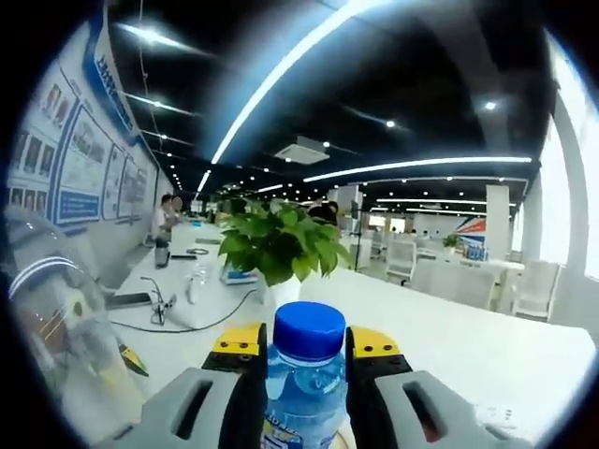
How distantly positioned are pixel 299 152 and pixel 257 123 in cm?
115.1

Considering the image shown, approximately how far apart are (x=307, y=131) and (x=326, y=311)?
3.745 m

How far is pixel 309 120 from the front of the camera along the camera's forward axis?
2.995 meters

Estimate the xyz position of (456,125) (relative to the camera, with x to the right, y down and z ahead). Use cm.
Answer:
(230.5, -162.2, 209.7)

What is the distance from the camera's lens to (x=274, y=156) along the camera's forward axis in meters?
4.506

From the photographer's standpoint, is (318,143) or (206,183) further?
(206,183)

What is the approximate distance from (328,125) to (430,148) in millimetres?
1952

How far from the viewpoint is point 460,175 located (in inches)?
137.02

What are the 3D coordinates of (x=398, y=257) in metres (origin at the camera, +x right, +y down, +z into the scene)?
(1.345, 0.405, 2.704)

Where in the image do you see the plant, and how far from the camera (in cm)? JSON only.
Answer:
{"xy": [281, 245], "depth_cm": 47.8}

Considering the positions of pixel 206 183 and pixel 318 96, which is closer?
pixel 318 96

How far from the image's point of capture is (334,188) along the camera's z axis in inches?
203.96

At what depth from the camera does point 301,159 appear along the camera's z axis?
4326 mm

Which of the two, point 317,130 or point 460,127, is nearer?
point 460,127

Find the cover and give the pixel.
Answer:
(51,318)

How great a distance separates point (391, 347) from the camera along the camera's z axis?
7.2 centimetres

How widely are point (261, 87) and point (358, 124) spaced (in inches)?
67.95

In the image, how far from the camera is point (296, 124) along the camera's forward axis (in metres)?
3.165

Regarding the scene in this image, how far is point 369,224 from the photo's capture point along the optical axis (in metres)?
5.039
